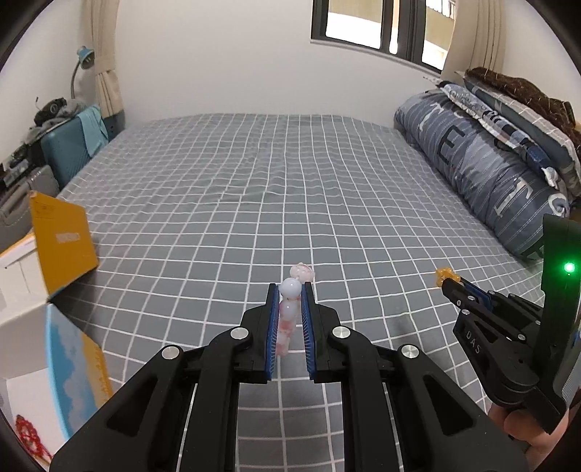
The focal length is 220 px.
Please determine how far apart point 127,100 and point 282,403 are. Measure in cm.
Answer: Looks like 135.5 cm.
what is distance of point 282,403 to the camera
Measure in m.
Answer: Maybe 0.200 m.
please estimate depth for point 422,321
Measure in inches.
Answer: About 11.1 in.
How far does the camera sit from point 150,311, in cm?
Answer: Approximately 26.8 cm.
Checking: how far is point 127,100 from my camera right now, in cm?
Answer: Close to 76.4 cm.
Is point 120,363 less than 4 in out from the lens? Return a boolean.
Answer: false
